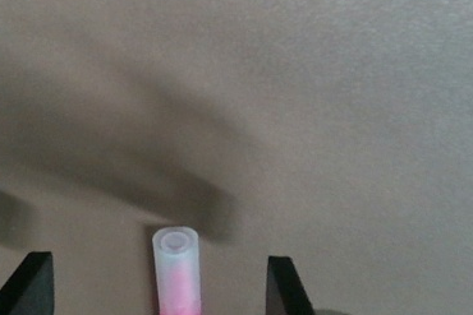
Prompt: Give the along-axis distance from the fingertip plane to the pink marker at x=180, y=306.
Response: 0.9 cm

